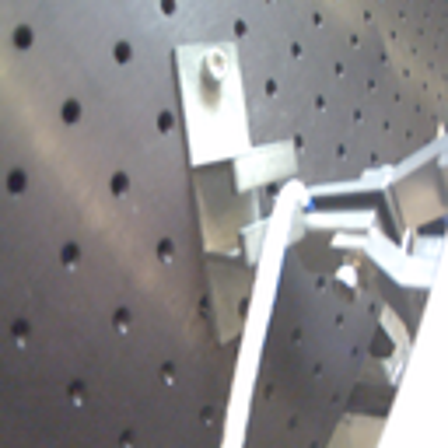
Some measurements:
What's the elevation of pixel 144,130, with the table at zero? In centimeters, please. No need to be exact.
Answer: 0
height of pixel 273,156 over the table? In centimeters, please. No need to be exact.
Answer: 3
